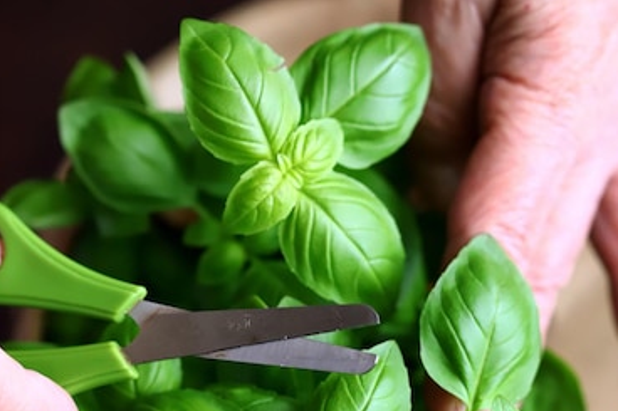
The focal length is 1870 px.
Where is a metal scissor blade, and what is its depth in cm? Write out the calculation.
Location: (235, 327)
Edge pixels: (125, 348), (377, 314)
Apparent size = sqrt((377 - 125)^2 + (348 - 314)^2) = 254 px
Real size: about 6.4 cm
Distance from the camera = focal length * real size / apparent size = 1870 * 6.4 / 254 = 47.1 cm
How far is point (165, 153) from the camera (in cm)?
52.2
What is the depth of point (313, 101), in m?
0.51
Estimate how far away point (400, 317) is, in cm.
50.8
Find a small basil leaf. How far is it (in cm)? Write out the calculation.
Location: (481, 327)
Edge pixels: (479, 235), (484, 408)
Apparent size = sqrt((484 - 479)^2 + (408 - 235)^2) = 173 px
Real size: about 4.4 cm
Distance from the camera = focal length * real size / apparent size = 1870 * 4.4 / 173 = 47.6 cm
